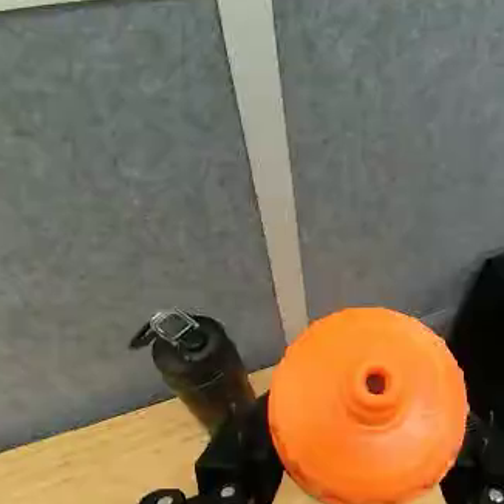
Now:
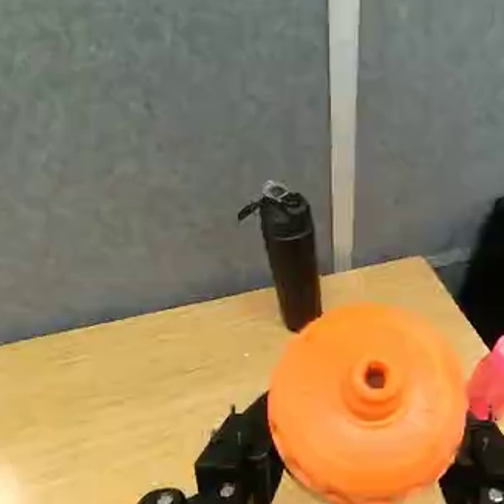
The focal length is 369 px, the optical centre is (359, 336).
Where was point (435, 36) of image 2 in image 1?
[394, 82]
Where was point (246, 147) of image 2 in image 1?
[140, 243]
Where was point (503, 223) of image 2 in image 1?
[491, 288]
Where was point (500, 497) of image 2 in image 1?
on the gripper
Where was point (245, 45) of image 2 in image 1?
[104, 118]
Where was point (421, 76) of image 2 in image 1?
[379, 134]
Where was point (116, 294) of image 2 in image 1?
[2, 416]
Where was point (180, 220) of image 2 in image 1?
[65, 332]
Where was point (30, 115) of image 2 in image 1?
out of view
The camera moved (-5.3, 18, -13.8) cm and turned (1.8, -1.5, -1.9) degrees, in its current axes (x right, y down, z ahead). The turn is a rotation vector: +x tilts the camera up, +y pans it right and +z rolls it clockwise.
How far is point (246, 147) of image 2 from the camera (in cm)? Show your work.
In image 1: (140, 243)
Lens distortion: small
Corrected for the turn = (140, 243) rotated by (-1.8, 1.5, 1.9) degrees = (157, 250)
Parallax in y = 250 - 147 = 103 px
Pixels from centre = 250 - 336 = -86 px
Depth = (focal length * move down - pixels from centre * move ahead) / parallax = (369 * 18 - (-86) * (-13.8)) / 103 = (6642 - 1186.8) / 103 = 5455.2 / 103 = 53.0 cm
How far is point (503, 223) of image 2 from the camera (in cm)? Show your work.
In image 1: (491, 288)
Lens distortion: small
Corrected for the turn = (491, 288) rotated by (-1.8, 1.5, 1.9) degrees = (503, 304)
Parallax in y = 304 - 223 = 81 px
Pixels from centre = 304 - 336 = -32 px
Depth = (focal length * move down - pixels from centre * move ahead) / parallax = (369 * 18 - (-32) * (-13.8)) / 81 = (6642 - 441.6) / 81 = 6200.4 / 81 = 76.5 cm
